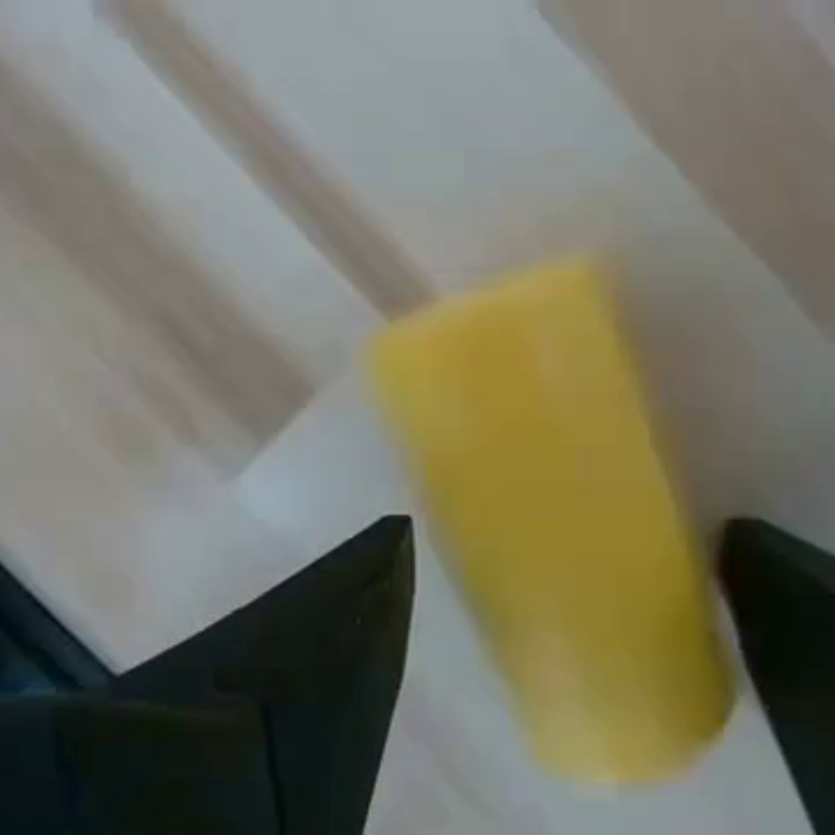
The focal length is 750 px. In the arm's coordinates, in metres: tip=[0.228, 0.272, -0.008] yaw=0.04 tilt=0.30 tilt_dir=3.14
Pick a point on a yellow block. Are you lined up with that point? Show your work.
Yellow block: pixel (509, 386)
Spot straight below the gripper: (585, 552)
Error right in the image: about -0.008 m
Error up in the image: about 0.027 m
Image right, in the arm's axes = (cos(yaw), sin(yaw)) = (cos(0.04), sin(0.04)) = (0.999, 0.040)
Image up, in the arm's axes = (-sin(yaw), cos(yaw)) = (-0.040, 0.999)
Move = error right * image right + error up * image up = -0.008 * (0.999, 0.040) + 0.027 * (-0.040, 0.999) = (-0.009, 0.027) m
Goal = tip + move = (0.228, 0.272) + (-0.009, 0.027) = (0.219, 0.299) m
Distance to move = sqrt((-0.009)^2 + 0.027^2) = 0.028 m
Lined up (within 0.02 m)? 0.028 >= 0.02, so no
